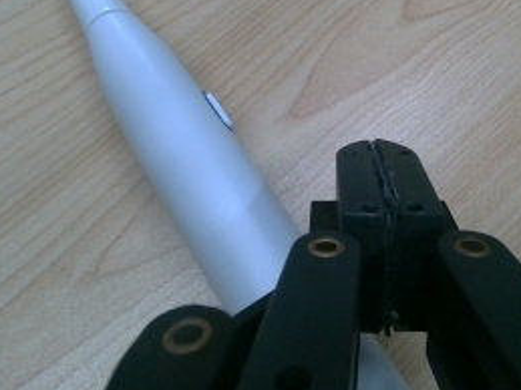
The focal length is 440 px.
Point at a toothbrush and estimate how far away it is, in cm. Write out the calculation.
Pixel: (167, 139)
Opposite edges: (115, 114), (187, 72)
Size in the image = √((187 − 115)² + (114 − 72)²) = 83 px
True size ≈ 2.4 cm
Depth = focal length × true size ÷ size in the image = 440 × 2.4 ÷ 83 = 12.7 cm
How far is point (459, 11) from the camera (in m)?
0.159
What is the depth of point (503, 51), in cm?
15.3
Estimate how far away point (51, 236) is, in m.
0.119
